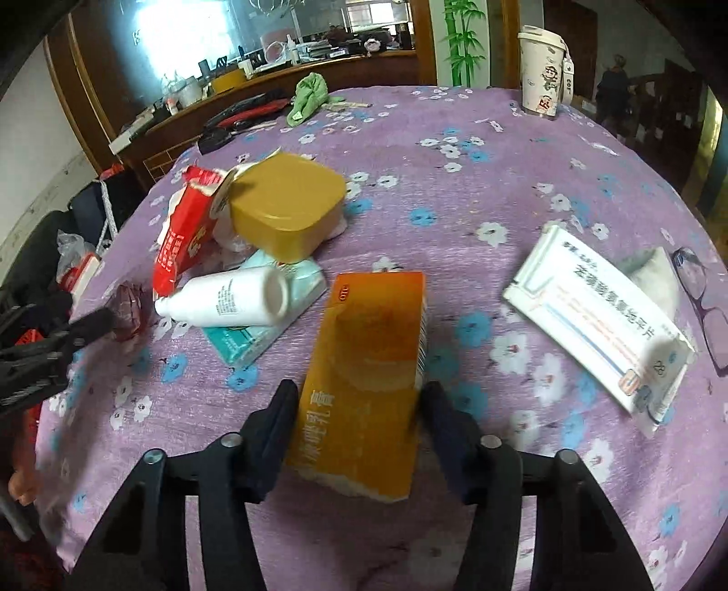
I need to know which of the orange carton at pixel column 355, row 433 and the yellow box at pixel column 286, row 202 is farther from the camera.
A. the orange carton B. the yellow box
B. the yellow box
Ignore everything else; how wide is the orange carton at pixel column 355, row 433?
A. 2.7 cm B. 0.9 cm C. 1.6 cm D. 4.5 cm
D. 4.5 cm
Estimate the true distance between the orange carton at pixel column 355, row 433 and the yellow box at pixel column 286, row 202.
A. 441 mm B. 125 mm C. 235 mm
B. 125 mm
